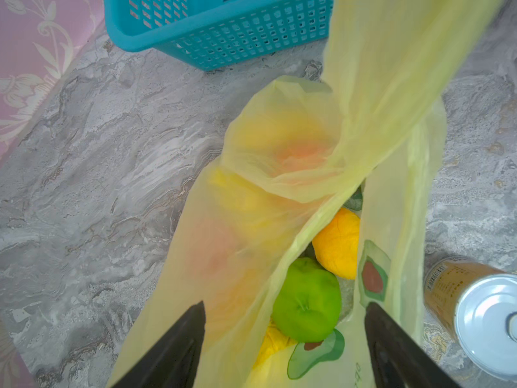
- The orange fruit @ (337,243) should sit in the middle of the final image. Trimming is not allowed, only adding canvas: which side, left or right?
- Right
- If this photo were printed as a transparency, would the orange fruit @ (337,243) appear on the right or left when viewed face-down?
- Left
